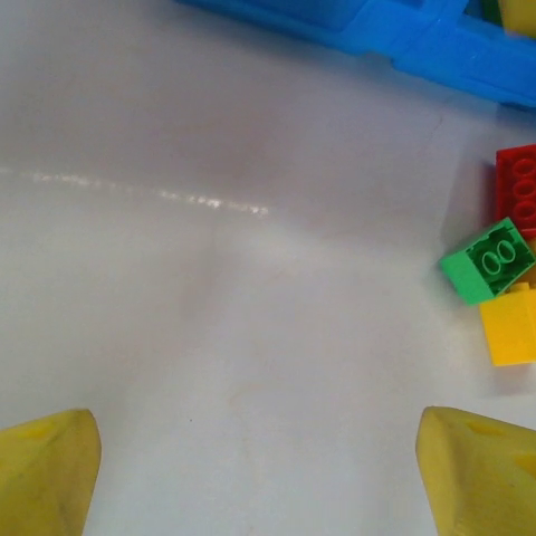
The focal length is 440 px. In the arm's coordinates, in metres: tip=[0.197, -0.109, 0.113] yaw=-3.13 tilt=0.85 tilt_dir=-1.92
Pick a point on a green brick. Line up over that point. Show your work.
Green brick: at (490, 259)
Going straight down, the gripper lands at: (168, 426)
Gap right in the picture ≈ 0.176 m
Gap up in the picture ≈ 0.087 m
Picture right, in the arm's axes = (cos(yaw), sin(yaw)) = (cos(-3.13), sin(-3.13)) = (-1.000, -0.012)
Picture up, in the arm's axes = (-sin(yaw), cos(yaw)) = (0.012, -1.000)
Move = gap right · picture right + gap up · picture up = 0.176 · (-1.000, -0.012) + 0.087 · (0.012, -1.000) = (-0.175, -0.089) m
New position = tip + move = (0.197, -0.109) + (-0.175, -0.089) = (0.022, -0.198) m
Distance to move = √((-0.175)² + (-0.089)²) = 0.196 m
Lined up before moving (within 0.02 m)? 0.196 ≥ 0.02, so no
